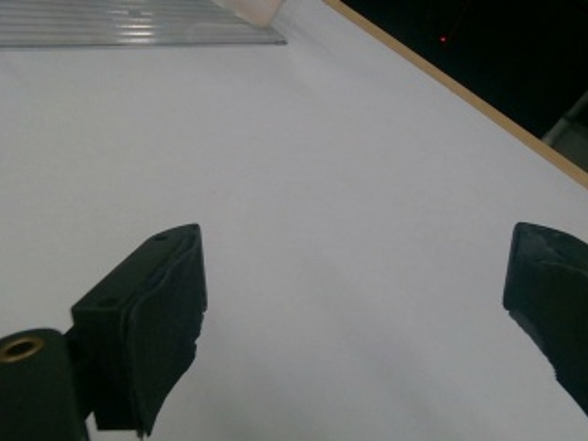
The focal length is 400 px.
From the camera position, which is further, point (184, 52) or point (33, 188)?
point (184, 52)

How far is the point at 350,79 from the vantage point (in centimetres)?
36.1

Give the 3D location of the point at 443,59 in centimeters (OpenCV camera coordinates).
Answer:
(67.8, -72.7, 175.5)

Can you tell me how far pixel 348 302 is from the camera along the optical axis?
0.623ft

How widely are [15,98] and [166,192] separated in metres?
0.099

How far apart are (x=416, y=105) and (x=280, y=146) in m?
0.174

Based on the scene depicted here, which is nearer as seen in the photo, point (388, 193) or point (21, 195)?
point (21, 195)

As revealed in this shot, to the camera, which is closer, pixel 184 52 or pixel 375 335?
pixel 375 335

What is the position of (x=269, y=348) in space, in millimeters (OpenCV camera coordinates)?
(-10, 52, 163)

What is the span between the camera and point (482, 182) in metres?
0.304

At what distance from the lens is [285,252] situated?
200mm

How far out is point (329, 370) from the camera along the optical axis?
0.537 feet

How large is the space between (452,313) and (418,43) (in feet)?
5.552

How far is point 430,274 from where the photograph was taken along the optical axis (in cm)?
21.9

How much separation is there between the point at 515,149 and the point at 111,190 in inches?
13.62

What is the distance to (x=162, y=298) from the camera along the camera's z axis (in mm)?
73

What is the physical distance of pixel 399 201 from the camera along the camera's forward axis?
0.257m
